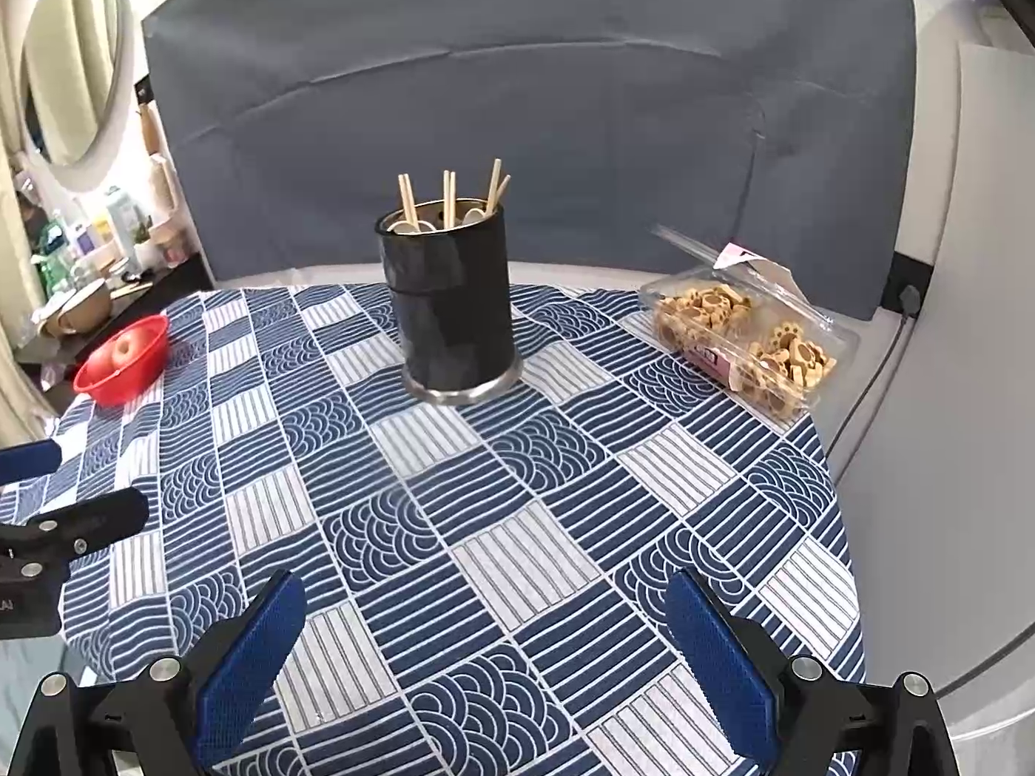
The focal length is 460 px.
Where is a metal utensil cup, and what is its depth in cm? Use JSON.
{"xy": [450, 280], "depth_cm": 33.0}
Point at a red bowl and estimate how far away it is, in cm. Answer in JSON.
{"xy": [109, 387], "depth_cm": 45.0}
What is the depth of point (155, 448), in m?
0.41
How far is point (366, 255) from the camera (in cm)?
65.9
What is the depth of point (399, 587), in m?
0.29
